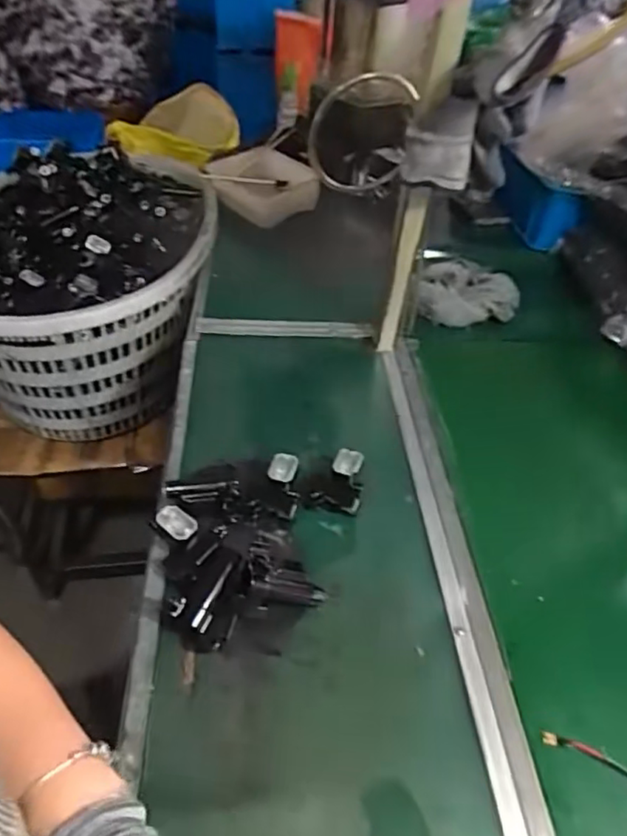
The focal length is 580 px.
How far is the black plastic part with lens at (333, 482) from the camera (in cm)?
62.6
